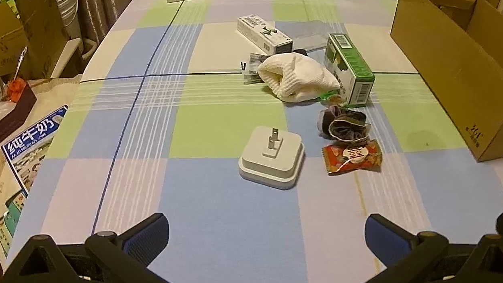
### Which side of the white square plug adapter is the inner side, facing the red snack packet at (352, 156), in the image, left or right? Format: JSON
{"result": "right"}

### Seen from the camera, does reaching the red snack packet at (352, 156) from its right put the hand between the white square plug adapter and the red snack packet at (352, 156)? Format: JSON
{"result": "no"}

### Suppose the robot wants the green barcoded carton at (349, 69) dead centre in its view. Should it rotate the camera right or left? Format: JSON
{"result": "right"}

